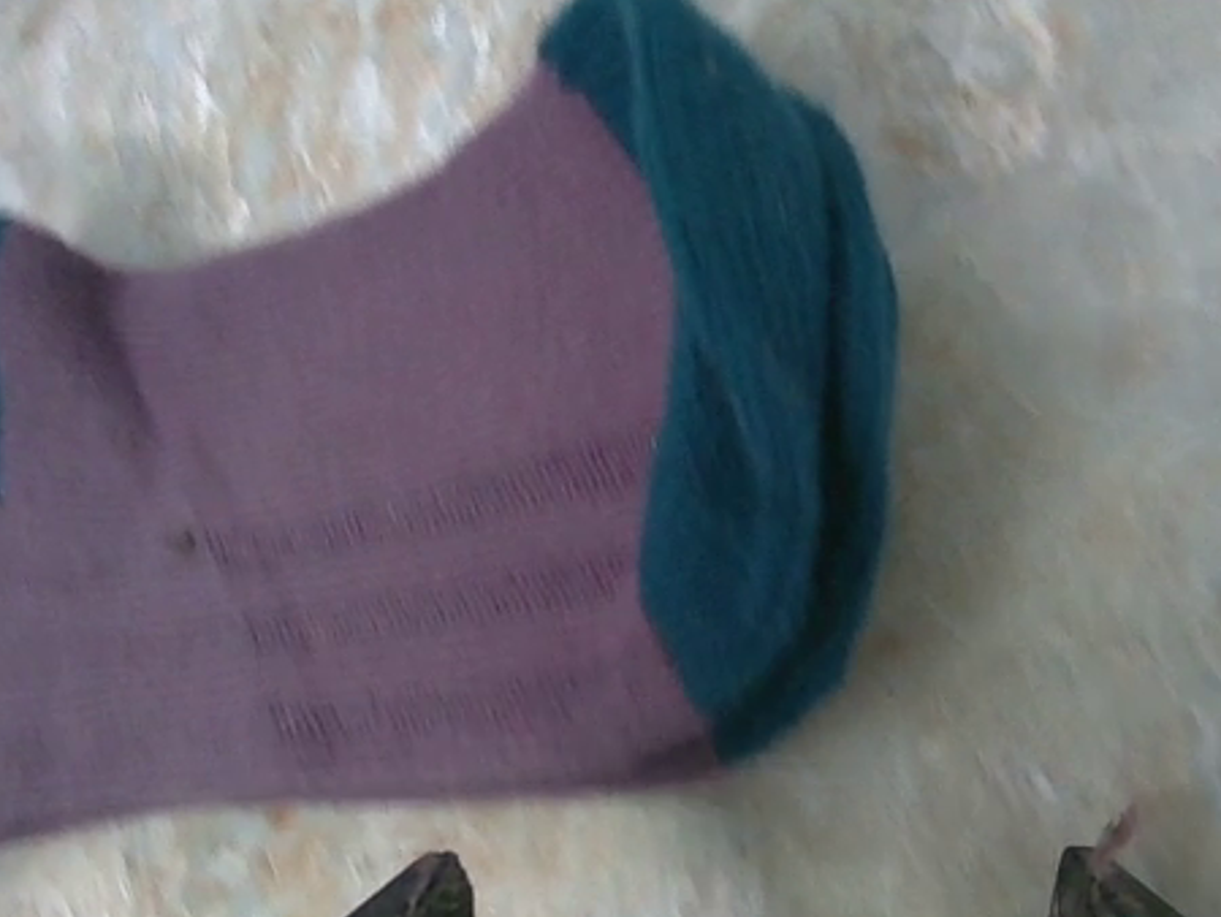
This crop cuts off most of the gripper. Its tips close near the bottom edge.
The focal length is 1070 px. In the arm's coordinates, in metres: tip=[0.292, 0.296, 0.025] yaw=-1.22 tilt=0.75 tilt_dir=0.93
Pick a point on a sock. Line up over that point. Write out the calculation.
Sock: pixel (476, 484)
Where the gripper would land: (830, 884)
Offset right in the picture ≈ -0.037 m
Offset up in the picture ≈ 0.043 m
Picture right, in the arm's axes = (cos(yaw), sin(yaw)) = (cos(-1.22), sin(-1.22)) = (0.344, -0.939)
Picture up, in the arm's axes = (-sin(yaw), cos(yaw)) = (0.939, 0.344)
Move = offset right * picture right + offset up * picture up = -0.037 * (0.344, -0.939) + 0.043 * (0.939, 0.344) = (0.028, 0.050) m
New position = tip + move = (0.292, 0.296) + (0.028, 0.050) = (0.320, 0.346) m
Distance to move = sqrt(0.028^2 + 0.050^2) = 0.057 m
Lined up already (within 0.02 m)? 0.057 >= 0.02, so no
